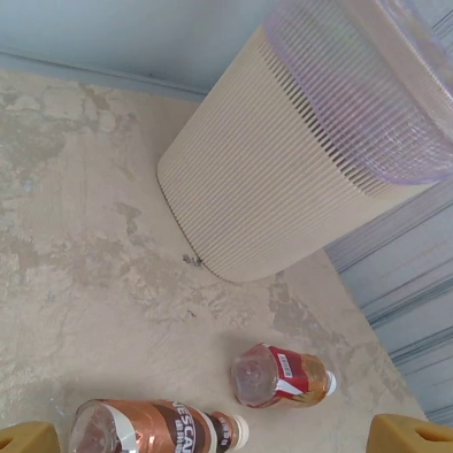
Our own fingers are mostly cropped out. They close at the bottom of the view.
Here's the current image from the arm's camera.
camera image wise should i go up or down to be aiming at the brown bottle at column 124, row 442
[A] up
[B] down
B
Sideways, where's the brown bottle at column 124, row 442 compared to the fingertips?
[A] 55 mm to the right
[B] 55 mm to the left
B
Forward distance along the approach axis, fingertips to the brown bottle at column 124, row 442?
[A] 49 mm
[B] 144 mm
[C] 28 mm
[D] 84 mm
B
